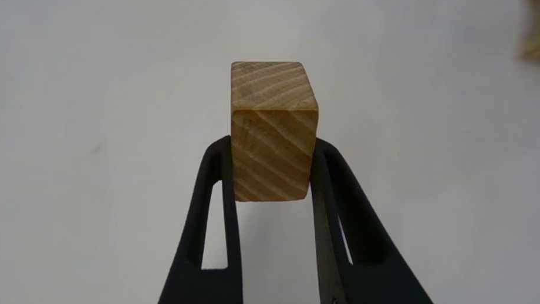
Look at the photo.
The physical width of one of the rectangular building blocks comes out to 2.6 cm.
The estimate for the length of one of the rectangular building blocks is 4.7 cm.
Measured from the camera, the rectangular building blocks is 11.4 cm away.
